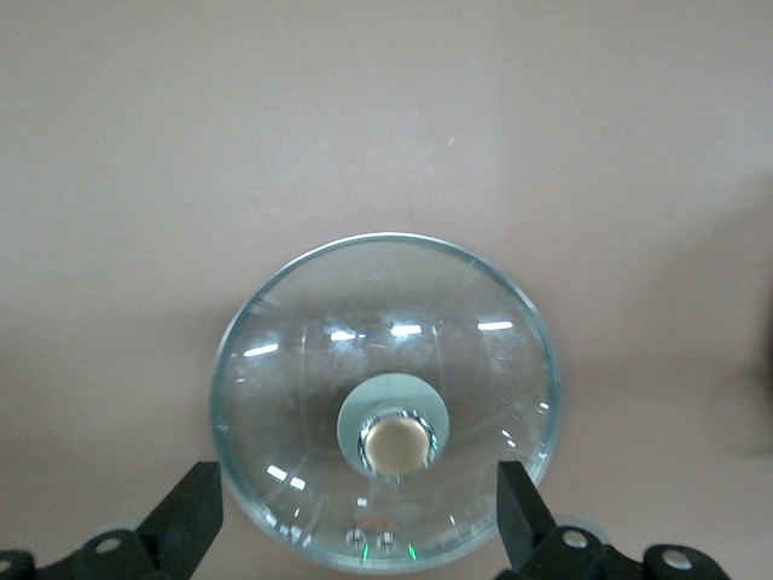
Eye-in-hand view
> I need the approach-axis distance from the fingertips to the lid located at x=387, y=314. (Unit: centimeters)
About 15.5 cm.
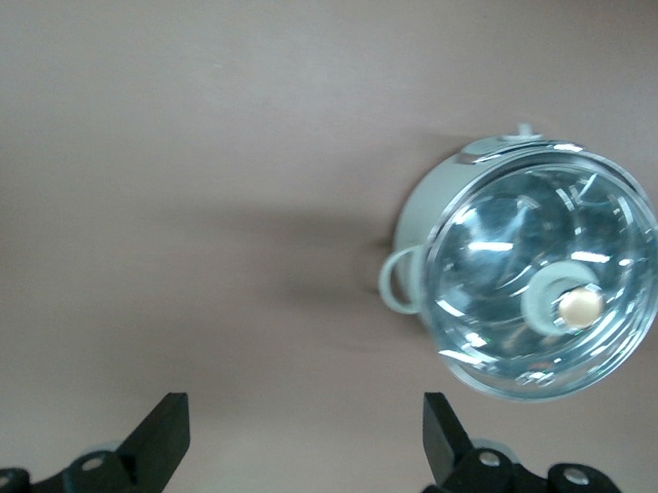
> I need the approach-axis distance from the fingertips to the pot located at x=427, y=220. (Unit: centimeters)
About 23.2 cm.
